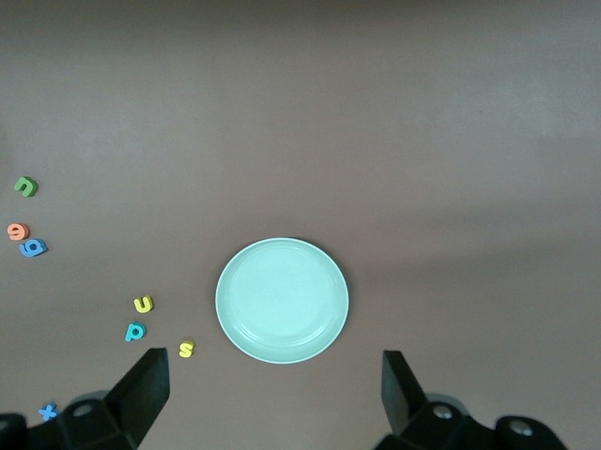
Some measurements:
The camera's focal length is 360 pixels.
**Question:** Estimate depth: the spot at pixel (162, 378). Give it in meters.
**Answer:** 0.15 meters

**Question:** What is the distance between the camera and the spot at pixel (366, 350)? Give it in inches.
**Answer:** 23 inches

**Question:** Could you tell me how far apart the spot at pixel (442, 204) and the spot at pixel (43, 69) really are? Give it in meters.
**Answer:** 0.60 meters

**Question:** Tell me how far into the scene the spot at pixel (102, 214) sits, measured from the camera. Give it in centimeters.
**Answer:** 54 centimeters

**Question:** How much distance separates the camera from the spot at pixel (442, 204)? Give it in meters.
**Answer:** 0.54 meters

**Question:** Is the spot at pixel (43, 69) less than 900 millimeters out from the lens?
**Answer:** yes

